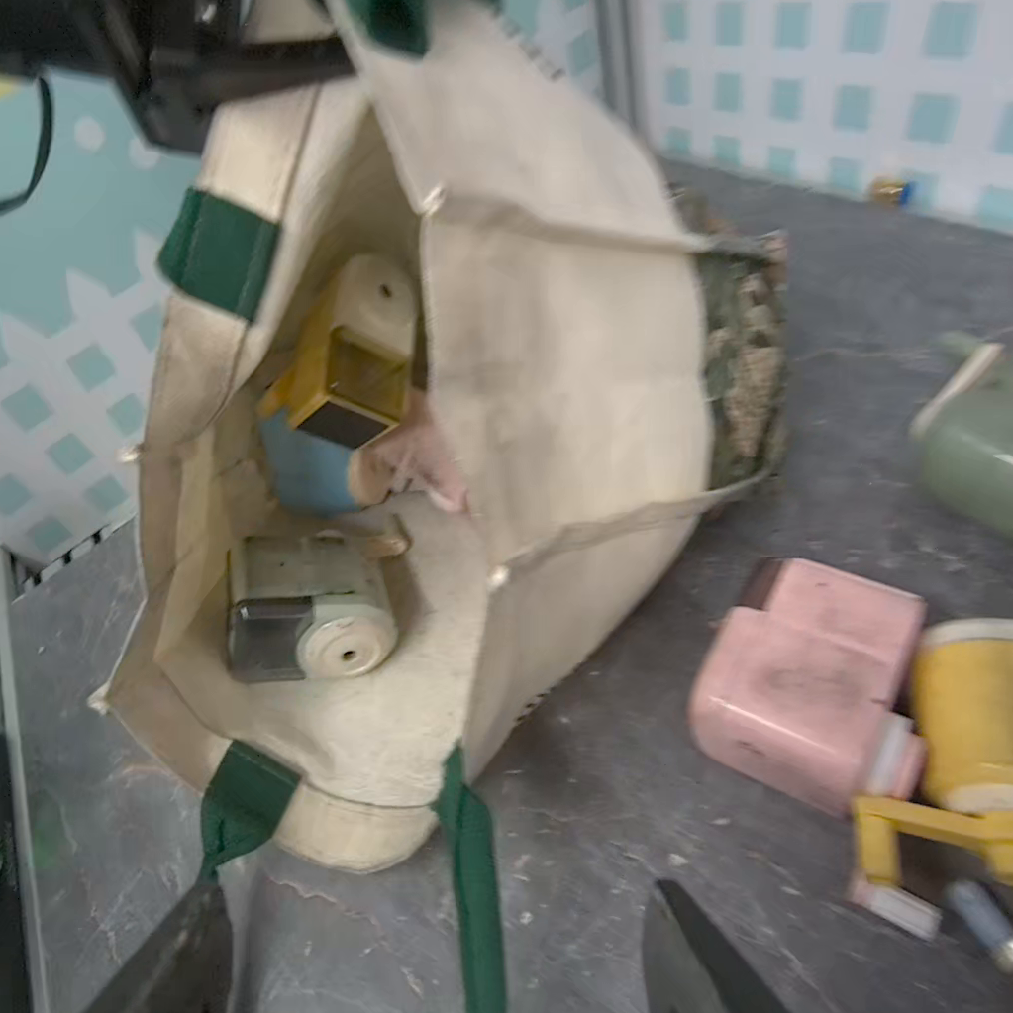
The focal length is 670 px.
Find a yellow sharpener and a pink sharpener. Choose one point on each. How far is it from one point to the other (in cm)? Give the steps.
Yellow sharpener: pixel (339, 391), depth ~ 35.8 cm
Pink sharpener: pixel (801, 676), depth ~ 26.0 cm
Offset in the image plane ~ 23.3 cm
Depth offset = 35.8 - 26.0 = 9.8 cm
Straight-line distance = sqrt(offset in the image plane**2 + depth offset**2) = sqrt(23.3**2 + 9.8**2) = 25.3 cm
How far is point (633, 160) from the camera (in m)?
0.276
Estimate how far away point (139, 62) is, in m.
0.226
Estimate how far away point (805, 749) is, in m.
0.249
